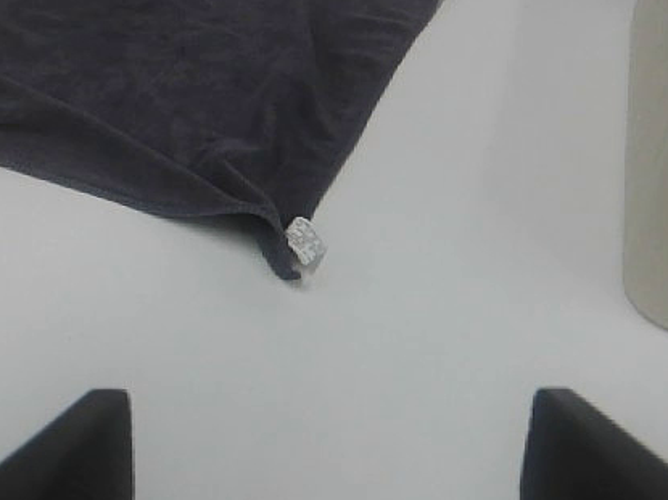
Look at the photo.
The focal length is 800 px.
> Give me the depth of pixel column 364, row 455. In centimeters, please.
approx. 39 centimetres
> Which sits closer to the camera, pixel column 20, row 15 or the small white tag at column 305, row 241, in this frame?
the small white tag at column 305, row 241
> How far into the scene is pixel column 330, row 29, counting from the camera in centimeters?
approx. 60 centimetres
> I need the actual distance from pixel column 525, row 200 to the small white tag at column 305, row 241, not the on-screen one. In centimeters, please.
approx. 14 centimetres
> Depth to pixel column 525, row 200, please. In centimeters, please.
approx. 50 centimetres
